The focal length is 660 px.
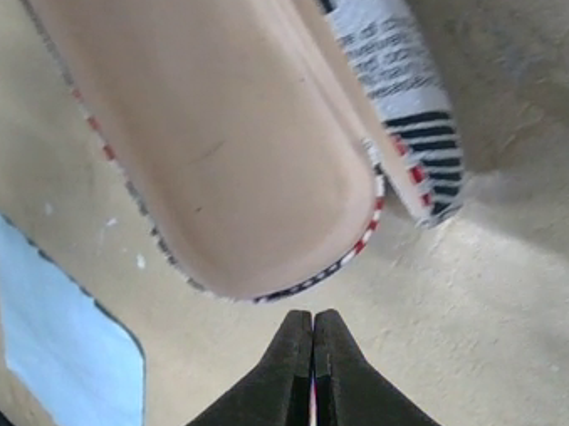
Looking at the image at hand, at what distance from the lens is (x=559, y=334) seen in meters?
0.158

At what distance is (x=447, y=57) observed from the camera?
0.156m

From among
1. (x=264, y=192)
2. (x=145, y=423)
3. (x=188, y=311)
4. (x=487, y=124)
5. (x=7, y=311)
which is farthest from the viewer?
(x=7, y=311)

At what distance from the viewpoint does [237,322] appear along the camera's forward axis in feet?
0.821

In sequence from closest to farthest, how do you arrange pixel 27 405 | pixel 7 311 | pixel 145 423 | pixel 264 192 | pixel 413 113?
pixel 413 113, pixel 264 192, pixel 145 423, pixel 7 311, pixel 27 405

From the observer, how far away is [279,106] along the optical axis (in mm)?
185

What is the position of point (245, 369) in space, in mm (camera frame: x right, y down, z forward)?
(-15, 62, 257)

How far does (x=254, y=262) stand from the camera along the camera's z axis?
17.2 centimetres

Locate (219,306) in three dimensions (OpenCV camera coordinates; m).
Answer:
(-0.025, 0.036, 0.255)

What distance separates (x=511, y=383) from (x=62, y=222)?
0.227 meters

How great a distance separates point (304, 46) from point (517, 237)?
76 millimetres

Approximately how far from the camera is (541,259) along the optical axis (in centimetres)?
15.6

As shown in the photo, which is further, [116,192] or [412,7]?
[116,192]

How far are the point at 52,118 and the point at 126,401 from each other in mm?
147

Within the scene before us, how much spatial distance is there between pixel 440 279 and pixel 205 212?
0.066 m

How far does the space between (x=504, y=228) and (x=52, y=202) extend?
0.755 feet

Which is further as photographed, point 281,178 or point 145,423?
point 145,423

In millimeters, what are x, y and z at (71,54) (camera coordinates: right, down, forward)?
(-54, -40, 171)

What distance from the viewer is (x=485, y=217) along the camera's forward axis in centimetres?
16.3

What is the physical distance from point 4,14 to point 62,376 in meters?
0.206

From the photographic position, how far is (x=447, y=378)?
188mm

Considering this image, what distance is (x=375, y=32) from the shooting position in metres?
0.111

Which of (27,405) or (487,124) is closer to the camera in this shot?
(487,124)
